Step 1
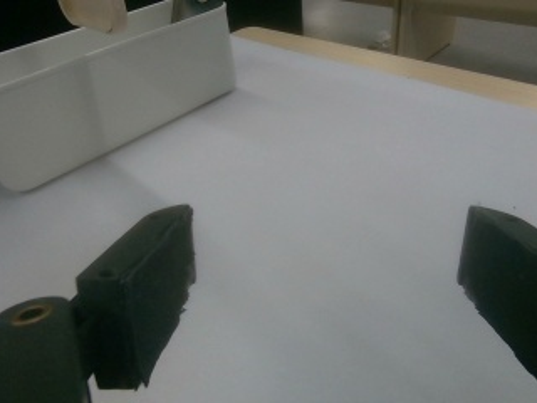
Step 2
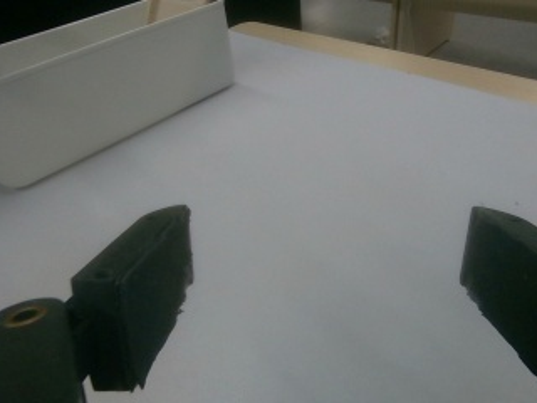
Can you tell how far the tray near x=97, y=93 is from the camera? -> About 0.342 metres.
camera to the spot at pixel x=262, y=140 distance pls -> About 0.346 metres.
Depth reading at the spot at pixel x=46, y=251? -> About 0.283 metres.
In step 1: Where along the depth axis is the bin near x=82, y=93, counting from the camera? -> About 0.336 metres.
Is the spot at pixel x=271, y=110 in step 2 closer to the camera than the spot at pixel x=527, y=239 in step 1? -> No.
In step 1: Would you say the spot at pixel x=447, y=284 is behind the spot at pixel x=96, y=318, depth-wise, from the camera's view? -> Yes.
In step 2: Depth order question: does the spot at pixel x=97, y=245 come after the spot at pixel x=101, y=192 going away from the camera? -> No.
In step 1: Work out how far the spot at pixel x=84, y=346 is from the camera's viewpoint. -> About 0.066 metres.
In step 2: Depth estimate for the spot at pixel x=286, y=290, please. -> About 0.224 metres.
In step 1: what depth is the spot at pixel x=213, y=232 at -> About 0.276 metres.
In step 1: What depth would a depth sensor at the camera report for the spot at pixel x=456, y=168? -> About 0.286 metres.
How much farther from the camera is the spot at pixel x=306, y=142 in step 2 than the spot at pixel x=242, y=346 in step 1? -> 0.127 metres.
